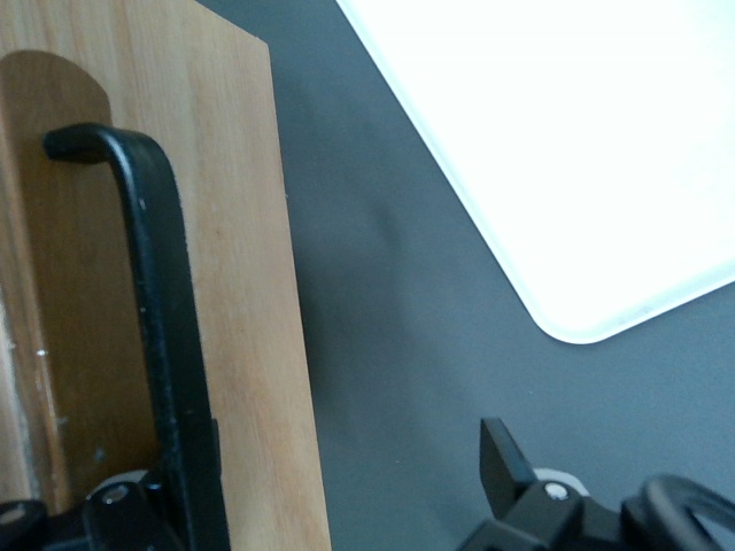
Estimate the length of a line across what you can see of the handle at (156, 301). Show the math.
True span ~ 9.7 cm
Edges: (96, 124), (221, 489)
Apparent span = sqrt((221 - 96)**2 + (489 - 124)**2) = 386 px
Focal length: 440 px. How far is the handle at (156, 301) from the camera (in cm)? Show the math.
Depth = focal length * true span / apparent span = 440 * 9.7 / 386 = 11.1 cm
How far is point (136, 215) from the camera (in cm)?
10.1
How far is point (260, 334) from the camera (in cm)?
19.2
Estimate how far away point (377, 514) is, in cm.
42.3
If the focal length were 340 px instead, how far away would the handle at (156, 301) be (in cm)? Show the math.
Depth = focal length * true span / apparent span = 340 * 9.7 / 386 = 8.5 cm
